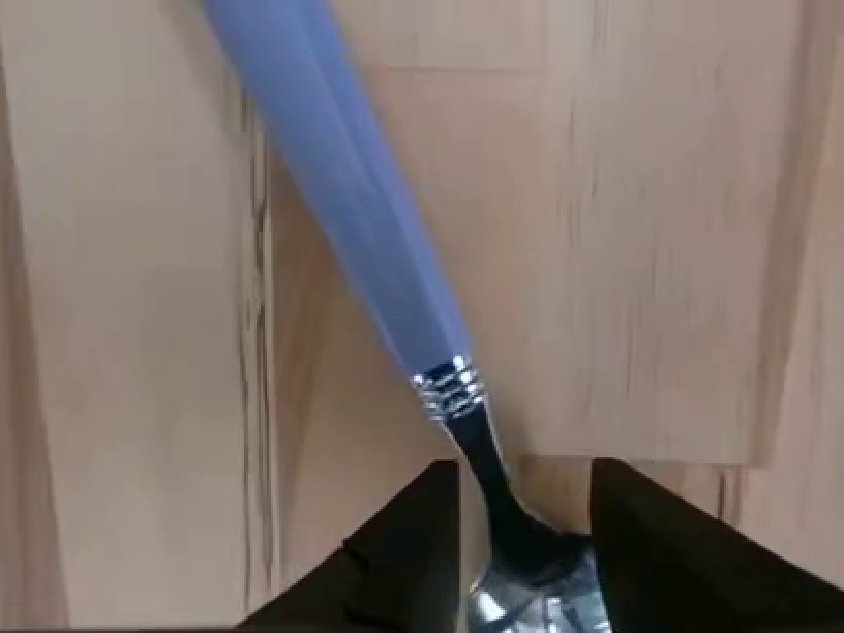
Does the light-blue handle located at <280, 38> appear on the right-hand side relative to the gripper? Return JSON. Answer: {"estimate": false}
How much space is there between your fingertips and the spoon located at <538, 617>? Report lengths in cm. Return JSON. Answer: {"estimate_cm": 2.4}
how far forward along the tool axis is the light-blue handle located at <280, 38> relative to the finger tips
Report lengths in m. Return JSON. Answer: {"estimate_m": 0.011}
